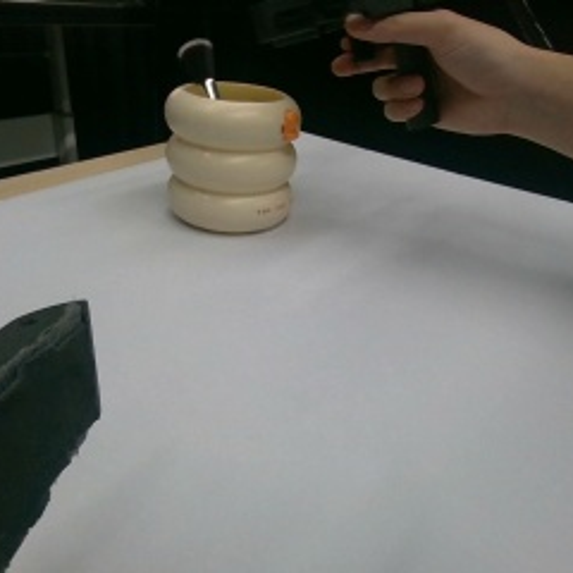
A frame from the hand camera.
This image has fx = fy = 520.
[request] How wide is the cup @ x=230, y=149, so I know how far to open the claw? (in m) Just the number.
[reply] 0.095
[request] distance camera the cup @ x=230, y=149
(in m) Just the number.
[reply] 0.366
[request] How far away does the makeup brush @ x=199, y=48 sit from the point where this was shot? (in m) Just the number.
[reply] 0.392
